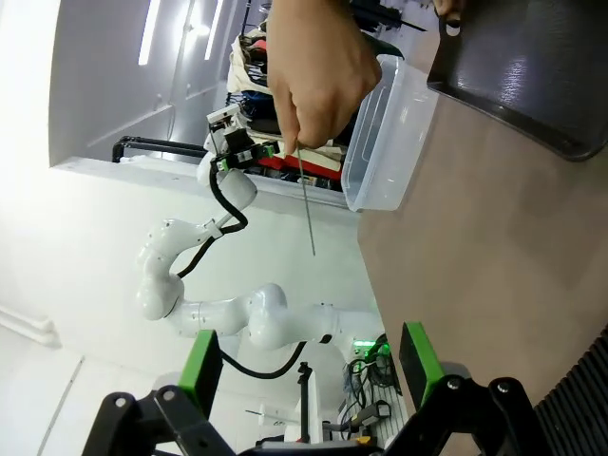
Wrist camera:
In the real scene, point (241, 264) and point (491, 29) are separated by 1.93m, point to point.
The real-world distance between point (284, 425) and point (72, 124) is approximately 2.26m.
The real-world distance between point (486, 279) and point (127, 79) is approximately 3.15m.
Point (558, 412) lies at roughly 0.20m from the camera.
